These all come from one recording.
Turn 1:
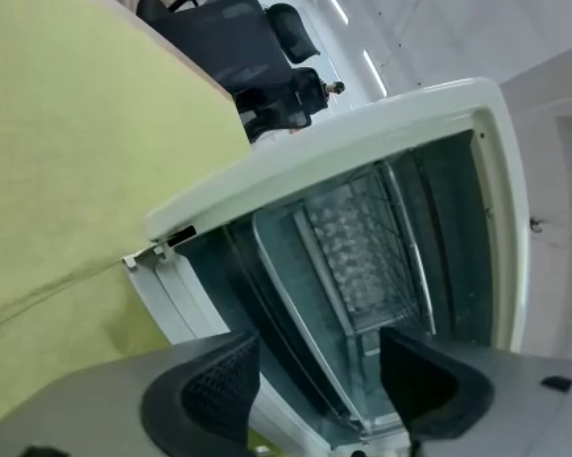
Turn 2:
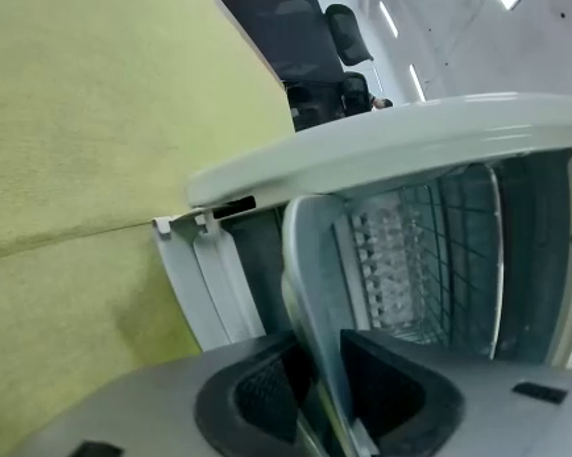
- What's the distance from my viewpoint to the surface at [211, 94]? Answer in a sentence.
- The range from the camera to the surface at [211, 94] is 17.6cm.
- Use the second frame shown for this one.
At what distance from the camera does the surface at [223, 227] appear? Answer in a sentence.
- The scene depth at the surface at [223, 227] is 11.3cm.
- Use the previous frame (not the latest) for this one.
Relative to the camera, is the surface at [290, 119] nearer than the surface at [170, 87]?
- No.
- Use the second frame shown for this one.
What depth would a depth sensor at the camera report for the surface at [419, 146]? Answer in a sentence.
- The surface at [419, 146] sits 6.6cm from the camera.
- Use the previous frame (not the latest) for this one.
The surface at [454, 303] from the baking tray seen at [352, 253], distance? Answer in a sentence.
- A string stretched from the surface at [454, 303] to the baking tray seen at [352, 253] would measure 21.3cm.
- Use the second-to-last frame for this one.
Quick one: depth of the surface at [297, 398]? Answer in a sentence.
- Along the camera's viewing axis, the surface at [297, 398] is 18.2cm out.
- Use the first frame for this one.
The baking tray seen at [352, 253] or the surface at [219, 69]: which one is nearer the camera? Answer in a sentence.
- Out of the baking tray seen at [352, 253] and the surface at [219, 69], closest to the camera is the baking tray seen at [352, 253].
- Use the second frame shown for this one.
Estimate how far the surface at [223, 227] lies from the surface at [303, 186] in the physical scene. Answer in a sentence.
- Measured in 3D, the distance from the surface at [303, 186] to the surface at [223, 227] is 5.3cm.
